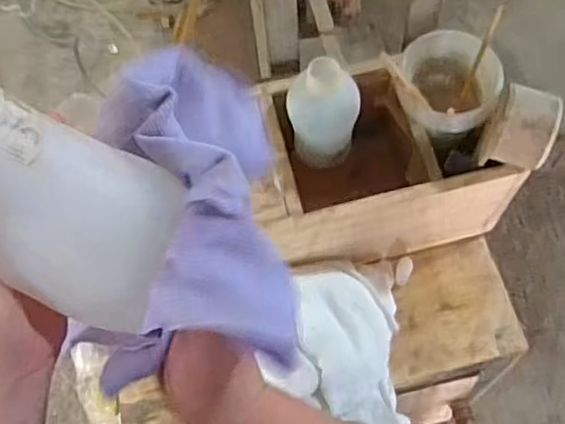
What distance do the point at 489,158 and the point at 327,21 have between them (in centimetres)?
90.0

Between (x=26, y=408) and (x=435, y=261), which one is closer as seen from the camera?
(x=26, y=408)

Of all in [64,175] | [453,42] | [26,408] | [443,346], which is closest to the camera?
[64,175]

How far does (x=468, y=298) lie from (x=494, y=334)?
0.053 metres

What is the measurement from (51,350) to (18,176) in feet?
0.315

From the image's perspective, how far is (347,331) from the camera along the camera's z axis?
715 mm

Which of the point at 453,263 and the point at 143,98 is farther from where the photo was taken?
the point at 453,263

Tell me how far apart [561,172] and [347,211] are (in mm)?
933

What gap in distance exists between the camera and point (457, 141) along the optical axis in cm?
75.5

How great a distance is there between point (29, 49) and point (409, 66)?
1312mm

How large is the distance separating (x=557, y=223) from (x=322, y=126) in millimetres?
927

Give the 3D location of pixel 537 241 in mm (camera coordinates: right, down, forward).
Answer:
(581, 63, 1403)

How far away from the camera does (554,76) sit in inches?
60.15

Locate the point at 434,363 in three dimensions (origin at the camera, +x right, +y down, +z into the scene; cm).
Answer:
(18.9, 18.3, 78.3)

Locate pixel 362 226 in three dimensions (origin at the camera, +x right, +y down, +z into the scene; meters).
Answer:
(0.091, 0.013, 0.698)

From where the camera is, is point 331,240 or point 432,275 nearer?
point 331,240

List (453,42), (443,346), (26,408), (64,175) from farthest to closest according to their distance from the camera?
(443,346) → (453,42) → (26,408) → (64,175)

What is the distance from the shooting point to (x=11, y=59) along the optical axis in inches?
65.86

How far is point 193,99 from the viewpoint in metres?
0.366

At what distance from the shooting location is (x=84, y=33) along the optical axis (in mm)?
1728

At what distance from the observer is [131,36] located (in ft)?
5.207

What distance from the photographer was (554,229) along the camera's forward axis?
1394 millimetres

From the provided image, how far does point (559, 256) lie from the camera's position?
1.381 m
